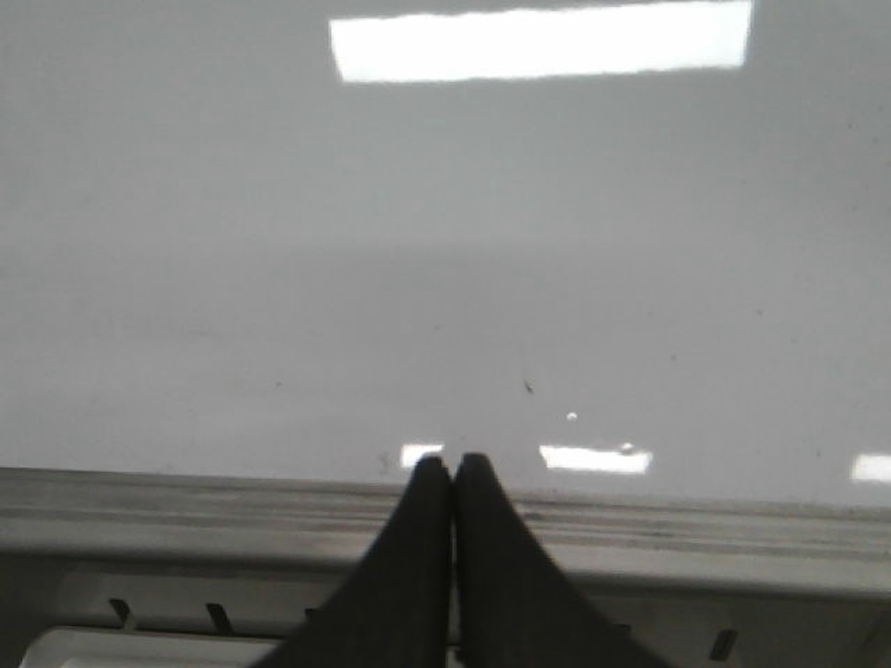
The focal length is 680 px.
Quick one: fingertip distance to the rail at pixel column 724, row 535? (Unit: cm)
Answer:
7.9 cm
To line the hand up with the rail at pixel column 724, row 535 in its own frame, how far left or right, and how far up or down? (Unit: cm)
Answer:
right by 6.4 cm / down by 3.2 cm
